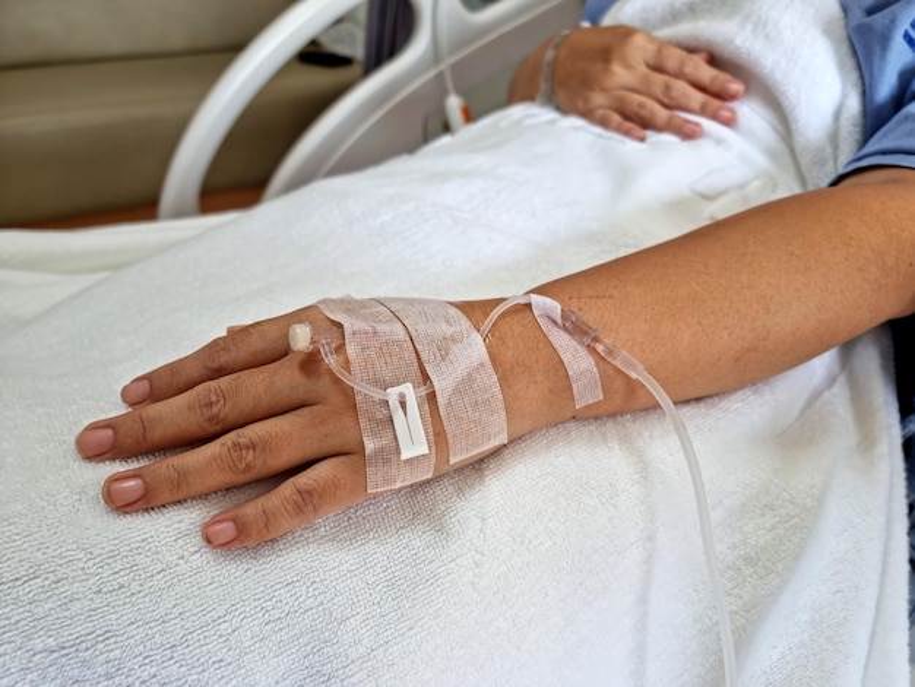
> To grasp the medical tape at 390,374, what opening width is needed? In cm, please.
2.6 centimetres.
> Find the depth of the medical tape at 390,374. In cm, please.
46.7 centimetres.
